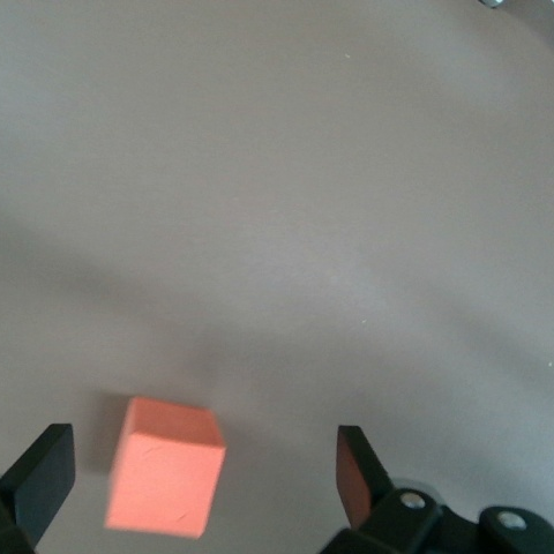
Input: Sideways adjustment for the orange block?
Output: Left by 2.8 cm.
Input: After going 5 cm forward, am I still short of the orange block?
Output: Yes.
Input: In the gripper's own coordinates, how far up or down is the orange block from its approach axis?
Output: Down by 5.1 cm.
